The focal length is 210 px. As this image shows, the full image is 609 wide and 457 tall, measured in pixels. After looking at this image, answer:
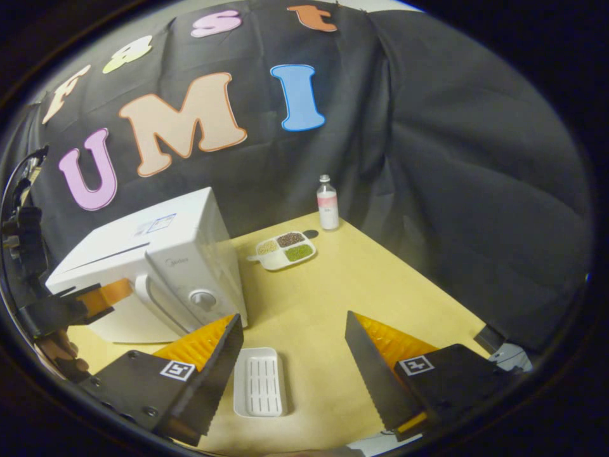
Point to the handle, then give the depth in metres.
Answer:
(148,304), 0.204 metres

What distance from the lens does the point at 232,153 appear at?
55.6 cm

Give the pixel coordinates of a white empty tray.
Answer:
(259,389)

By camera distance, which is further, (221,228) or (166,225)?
(221,228)

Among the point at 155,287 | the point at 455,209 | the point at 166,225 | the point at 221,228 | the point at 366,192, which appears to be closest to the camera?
the point at 155,287

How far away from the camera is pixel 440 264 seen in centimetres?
77.9

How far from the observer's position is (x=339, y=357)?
273mm

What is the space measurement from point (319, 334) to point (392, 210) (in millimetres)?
740

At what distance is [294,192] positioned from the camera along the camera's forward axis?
2.299ft

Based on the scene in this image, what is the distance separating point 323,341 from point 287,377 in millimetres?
101

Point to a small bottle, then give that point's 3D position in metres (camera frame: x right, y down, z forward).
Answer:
(328,203), at (0.070, -0.083, 0.586)

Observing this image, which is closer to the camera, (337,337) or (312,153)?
(337,337)

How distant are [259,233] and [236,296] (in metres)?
0.371

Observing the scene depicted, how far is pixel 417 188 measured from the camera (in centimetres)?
75.3

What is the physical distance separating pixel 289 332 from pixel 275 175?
20.80 inches

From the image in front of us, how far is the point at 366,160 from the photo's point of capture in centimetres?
75.5

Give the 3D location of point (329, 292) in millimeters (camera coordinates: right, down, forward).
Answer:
(56, 157, 420)

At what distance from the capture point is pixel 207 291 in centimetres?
27.0

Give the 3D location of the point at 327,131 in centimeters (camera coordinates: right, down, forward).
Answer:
(8.7, -38.4, 63.4)

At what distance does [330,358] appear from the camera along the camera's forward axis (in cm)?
27.3
